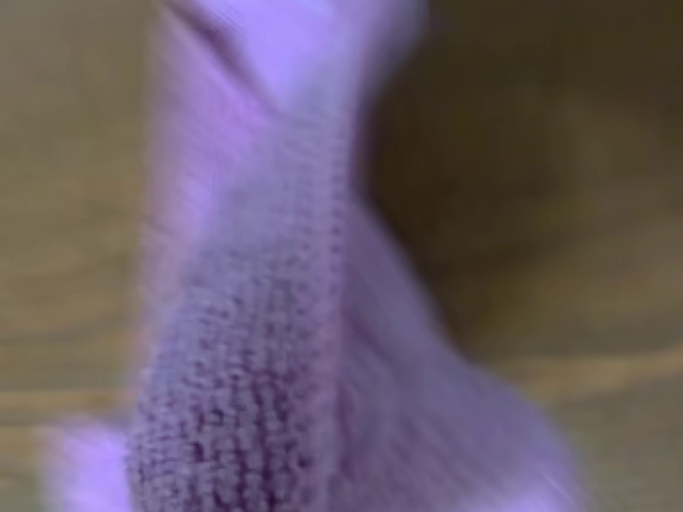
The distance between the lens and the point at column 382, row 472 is 23 centimetres.
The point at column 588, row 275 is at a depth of 24 centimetres.
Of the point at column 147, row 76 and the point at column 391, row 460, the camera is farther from the point at column 147, row 76.
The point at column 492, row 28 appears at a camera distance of 25 centimetres.
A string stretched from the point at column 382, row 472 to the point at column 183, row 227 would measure 11 centimetres.
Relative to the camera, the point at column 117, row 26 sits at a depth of 28 centimetres.
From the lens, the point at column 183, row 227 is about 26 centimetres away.
